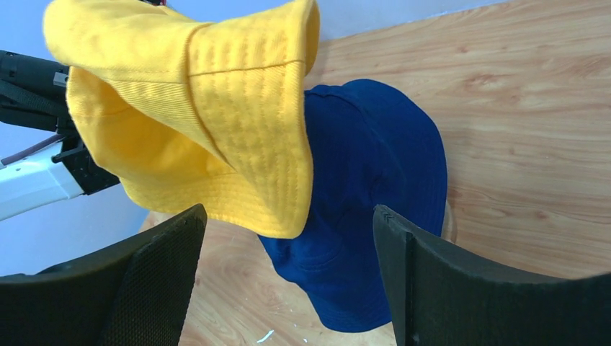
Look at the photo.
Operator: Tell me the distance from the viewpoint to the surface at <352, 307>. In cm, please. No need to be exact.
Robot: 27 cm
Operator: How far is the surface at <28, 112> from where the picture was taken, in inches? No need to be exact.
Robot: 12 in
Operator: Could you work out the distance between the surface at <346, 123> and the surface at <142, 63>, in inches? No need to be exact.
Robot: 6 in
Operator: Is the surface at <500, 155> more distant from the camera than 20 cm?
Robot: yes
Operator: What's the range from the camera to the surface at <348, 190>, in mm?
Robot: 222 mm
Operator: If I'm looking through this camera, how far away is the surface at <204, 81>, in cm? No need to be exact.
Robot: 13 cm
